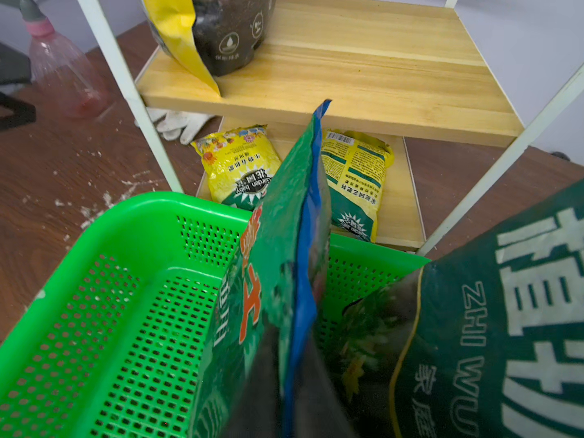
end effector to the perforated green plastic basket at pixel 143,202 axial: 17 centimeters
sideways offset of the perforated green plastic basket at pixel 143,202 from fingertips: left: 14 centimeters
